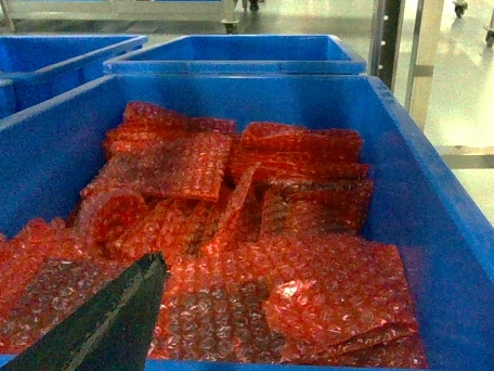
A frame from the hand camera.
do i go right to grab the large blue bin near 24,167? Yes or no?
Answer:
no
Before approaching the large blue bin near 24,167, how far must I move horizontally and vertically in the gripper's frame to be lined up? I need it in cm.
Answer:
24.6 centimeters to the left; 11.5 centimeters down
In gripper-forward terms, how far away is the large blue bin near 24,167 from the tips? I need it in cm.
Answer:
approx. 23.7 centimeters
